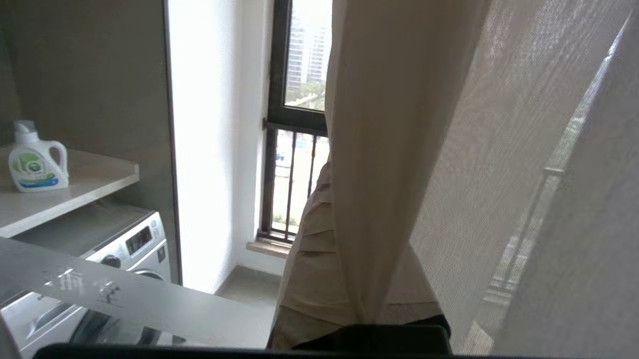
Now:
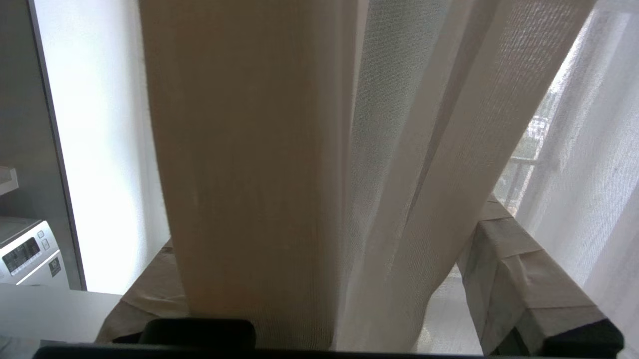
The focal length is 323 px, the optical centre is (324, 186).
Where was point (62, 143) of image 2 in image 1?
[175, 142]
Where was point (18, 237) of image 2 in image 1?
[137, 224]
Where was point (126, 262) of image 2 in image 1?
[215, 255]
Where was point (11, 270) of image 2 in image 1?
[130, 253]
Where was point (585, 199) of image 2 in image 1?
out of view
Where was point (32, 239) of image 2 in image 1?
[147, 227]
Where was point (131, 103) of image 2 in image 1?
[230, 107]
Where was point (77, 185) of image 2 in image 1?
[183, 181]
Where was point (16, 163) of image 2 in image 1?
[138, 159]
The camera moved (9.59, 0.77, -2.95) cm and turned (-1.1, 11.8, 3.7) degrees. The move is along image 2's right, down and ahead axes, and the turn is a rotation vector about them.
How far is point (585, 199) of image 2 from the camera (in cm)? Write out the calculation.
In image 1: out of view, so can't triangulate
Depth by eye ~ 168.9 cm
